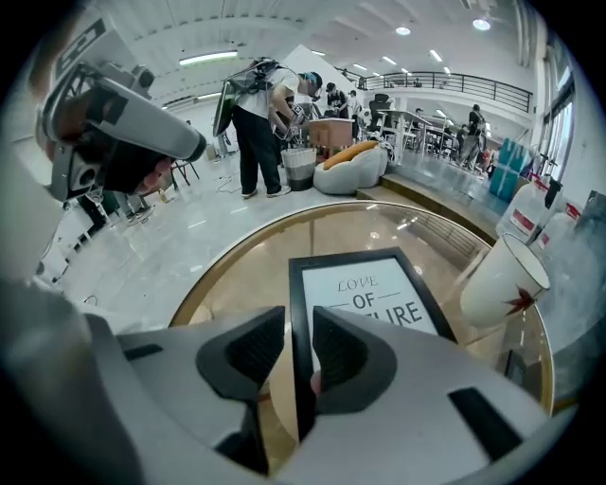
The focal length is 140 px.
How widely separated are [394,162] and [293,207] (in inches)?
44.65

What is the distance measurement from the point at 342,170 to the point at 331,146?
893mm

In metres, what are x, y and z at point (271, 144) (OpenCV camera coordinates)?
(-0.272, -0.807, 1.091)

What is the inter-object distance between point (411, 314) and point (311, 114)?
3.951 meters

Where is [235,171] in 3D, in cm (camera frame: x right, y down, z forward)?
(-127.8, -124.3, 241.3)

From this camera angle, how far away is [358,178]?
117.5 centimetres

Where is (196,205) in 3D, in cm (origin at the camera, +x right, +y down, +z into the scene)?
(-127.2, -38.7, 145.1)

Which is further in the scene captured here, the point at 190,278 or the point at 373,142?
the point at 373,142

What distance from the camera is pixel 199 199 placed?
1.576 meters

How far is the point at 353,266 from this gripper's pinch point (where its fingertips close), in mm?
84

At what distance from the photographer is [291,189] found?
150.2 cm

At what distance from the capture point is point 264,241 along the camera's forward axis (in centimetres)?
24.4

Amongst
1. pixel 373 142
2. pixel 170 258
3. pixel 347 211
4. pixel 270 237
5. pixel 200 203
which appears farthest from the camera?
pixel 200 203

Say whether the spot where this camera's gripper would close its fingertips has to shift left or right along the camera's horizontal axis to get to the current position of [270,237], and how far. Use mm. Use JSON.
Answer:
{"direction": "left", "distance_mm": 51}

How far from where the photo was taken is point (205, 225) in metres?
1.103

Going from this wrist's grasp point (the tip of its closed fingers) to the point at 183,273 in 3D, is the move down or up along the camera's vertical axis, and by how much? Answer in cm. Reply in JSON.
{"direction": "down", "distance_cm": 17.6}

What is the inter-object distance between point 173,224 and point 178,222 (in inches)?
2.27

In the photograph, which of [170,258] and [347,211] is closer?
[347,211]

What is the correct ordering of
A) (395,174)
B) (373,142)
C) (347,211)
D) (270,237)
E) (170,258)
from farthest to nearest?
1. (395,174)
2. (373,142)
3. (170,258)
4. (347,211)
5. (270,237)

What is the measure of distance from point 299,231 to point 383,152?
1.366 metres

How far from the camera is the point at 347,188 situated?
1255mm

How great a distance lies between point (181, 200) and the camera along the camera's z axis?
65.27 inches

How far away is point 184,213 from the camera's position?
4.339 ft

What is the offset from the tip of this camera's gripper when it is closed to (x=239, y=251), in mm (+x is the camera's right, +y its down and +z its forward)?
(-98, -30, 115)

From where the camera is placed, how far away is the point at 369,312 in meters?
0.128

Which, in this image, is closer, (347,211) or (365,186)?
(347,211)

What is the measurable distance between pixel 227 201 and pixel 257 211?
50.8 centimetres
